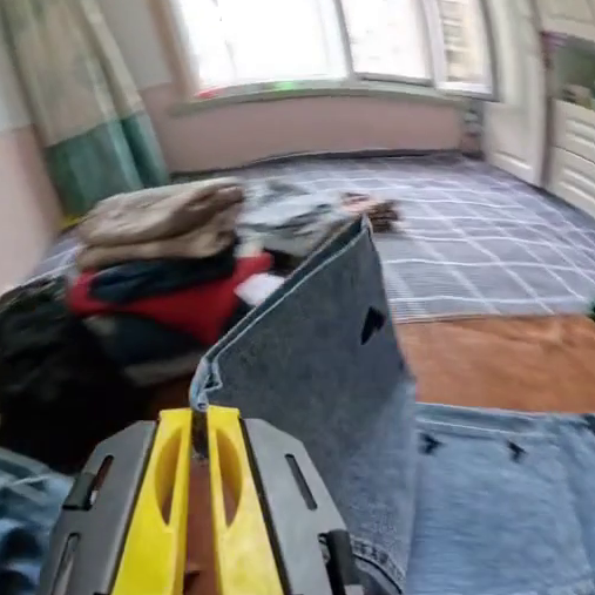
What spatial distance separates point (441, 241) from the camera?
1.844 metres

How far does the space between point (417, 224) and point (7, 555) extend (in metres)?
2.267

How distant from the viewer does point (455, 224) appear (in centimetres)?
210.7

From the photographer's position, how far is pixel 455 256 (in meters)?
1.674

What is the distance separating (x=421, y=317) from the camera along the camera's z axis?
1.171 metres

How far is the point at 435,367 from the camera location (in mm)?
943

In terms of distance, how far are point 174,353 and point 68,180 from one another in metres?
2.953

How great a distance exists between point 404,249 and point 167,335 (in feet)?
4.196

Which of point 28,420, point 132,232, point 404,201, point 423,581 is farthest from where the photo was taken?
point 404,201

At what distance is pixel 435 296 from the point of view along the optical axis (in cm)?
130.6

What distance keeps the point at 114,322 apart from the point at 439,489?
0.907 m

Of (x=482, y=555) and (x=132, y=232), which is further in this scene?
(x=132, y=232)

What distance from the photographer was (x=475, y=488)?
1.970 ft

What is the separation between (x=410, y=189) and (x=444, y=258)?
141.6 centimetres

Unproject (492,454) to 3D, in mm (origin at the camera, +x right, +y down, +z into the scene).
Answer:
(486, 318, 680)

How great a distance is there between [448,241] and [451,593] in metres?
1.743

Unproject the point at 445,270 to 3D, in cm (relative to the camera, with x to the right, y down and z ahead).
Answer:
(67.8, -15.6, 152.1)

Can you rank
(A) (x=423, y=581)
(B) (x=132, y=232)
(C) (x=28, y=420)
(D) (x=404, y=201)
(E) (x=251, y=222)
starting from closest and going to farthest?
(A) (x=423, y=581) < (C) (x=28, y=420) < (B) (x=132, y=232) < (E) (x=251, y=222) < (D) (x=404, y=201)

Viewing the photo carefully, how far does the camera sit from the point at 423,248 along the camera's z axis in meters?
1.735

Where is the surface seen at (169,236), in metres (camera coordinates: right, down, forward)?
(-0.306, -0.165, 0.800)

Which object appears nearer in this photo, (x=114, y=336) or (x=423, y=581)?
(x=423, y=581)

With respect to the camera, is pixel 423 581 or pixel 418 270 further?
pixel 418 270

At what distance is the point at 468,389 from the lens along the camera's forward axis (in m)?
0.870
